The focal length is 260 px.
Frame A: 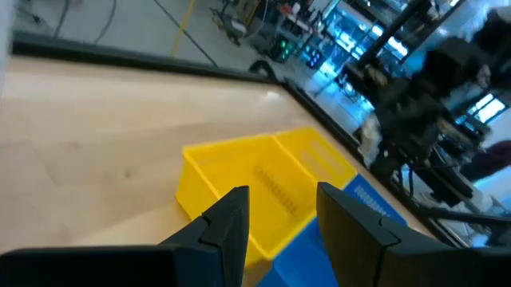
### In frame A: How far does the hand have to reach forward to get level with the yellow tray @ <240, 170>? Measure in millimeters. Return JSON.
{"estimate_mm": 200}

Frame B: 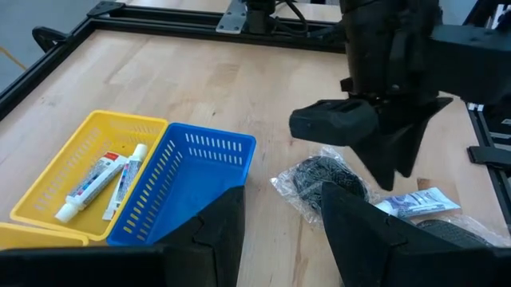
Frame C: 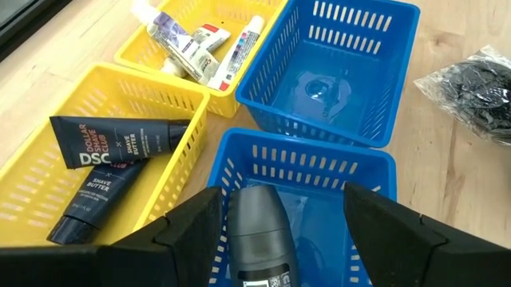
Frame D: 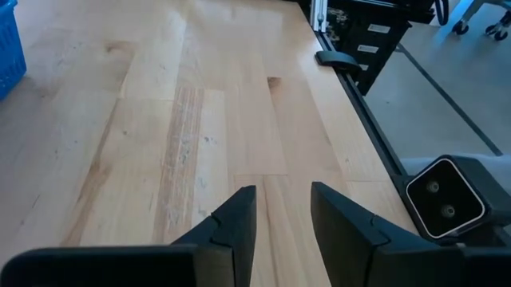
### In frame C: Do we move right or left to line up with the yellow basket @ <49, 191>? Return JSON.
{"estimate": "left"}

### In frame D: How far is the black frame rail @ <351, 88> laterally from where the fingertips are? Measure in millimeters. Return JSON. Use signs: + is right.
{"right_mm": 99}

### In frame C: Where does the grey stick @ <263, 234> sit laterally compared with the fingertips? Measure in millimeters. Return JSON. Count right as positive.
{"right_mm": -7}

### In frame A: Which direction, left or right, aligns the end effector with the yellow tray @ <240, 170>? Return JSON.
{"estimate": "left"}

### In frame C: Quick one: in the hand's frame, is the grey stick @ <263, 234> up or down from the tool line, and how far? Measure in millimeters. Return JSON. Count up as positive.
{"up_mm": -48}

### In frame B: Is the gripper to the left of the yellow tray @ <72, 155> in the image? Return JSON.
{"estimate": false}

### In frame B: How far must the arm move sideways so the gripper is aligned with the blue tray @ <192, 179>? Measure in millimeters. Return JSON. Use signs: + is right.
{"right_mm": -95}

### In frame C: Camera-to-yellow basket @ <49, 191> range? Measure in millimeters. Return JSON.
{"estimate_mm": 196}

